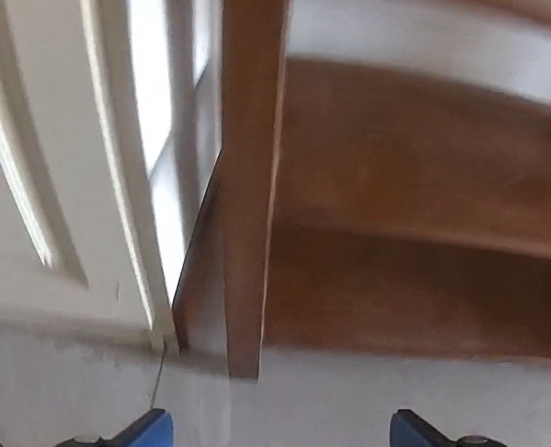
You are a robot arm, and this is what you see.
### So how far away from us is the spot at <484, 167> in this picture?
43.3 centimeters

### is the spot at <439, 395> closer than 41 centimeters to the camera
No

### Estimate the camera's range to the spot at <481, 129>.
48.4 centimeters

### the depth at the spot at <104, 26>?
29.8 centimeters

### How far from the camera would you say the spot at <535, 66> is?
64.8 centimeters

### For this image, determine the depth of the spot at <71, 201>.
40.0 centimeters

